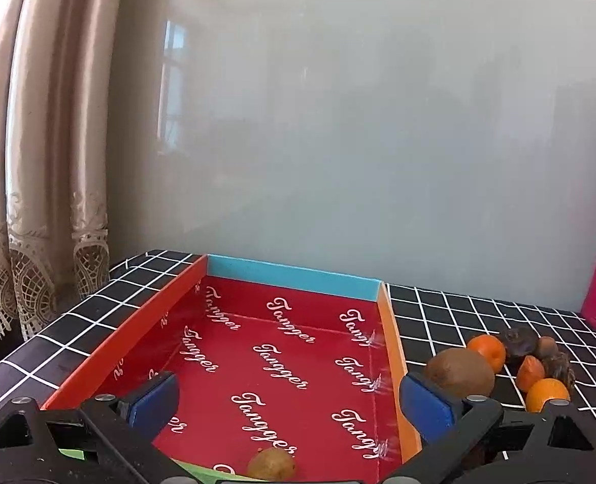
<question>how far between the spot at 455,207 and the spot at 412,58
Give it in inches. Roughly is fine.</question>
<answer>8 inches.</answer>
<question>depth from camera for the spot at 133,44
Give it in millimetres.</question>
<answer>504 millimetres.</answer>
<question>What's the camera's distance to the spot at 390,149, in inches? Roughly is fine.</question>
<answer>19 inches.</answer>
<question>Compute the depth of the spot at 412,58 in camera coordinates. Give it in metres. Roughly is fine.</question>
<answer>0.46 metres.</answer>
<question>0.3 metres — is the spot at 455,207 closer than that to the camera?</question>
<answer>No.</answer>
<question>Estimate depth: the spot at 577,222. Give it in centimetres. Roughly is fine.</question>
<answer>47 centimetres.</answer>
